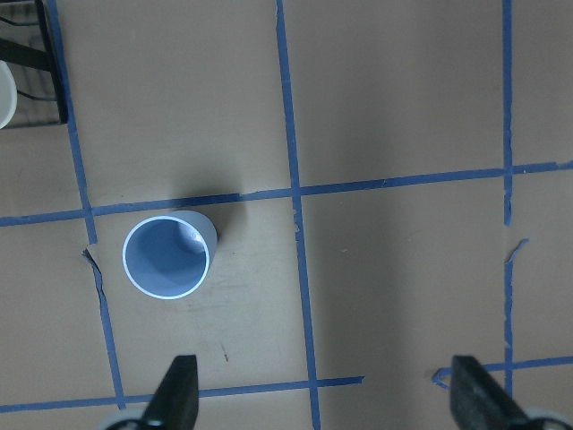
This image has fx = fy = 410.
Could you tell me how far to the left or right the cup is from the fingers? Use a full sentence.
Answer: For the fingers to line up with the cup, the hand should shift 0.15m to the left.
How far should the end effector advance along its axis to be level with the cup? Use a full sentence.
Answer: Looking down the gripper's axis, the fingertips are behind the cup by 0.30m.
